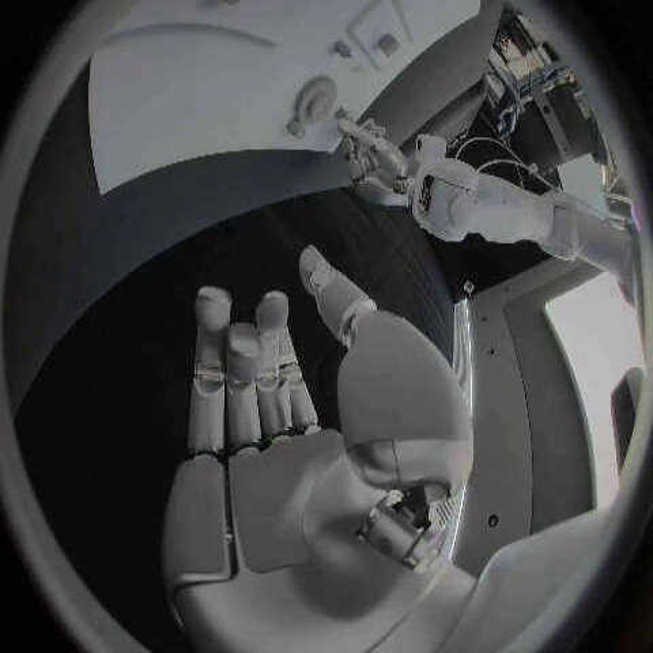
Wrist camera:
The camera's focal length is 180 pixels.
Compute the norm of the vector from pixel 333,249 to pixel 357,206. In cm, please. Estimated: 50.7 centimeters.
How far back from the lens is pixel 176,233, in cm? Approximately 19.5 centimeters.
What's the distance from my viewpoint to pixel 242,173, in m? Roughly 0.213 meters.
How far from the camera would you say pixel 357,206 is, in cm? Close to 132.0 centimeters.
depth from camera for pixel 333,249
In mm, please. Estimated at 1072 millimeters.
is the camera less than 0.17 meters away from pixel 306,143 nope
